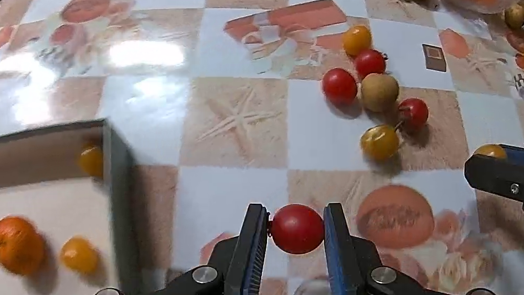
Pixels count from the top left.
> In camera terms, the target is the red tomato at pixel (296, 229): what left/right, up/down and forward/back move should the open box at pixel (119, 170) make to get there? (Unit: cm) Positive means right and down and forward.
[10.0, 1.2, -5.4]
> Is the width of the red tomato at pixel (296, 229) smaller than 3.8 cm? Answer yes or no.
yes
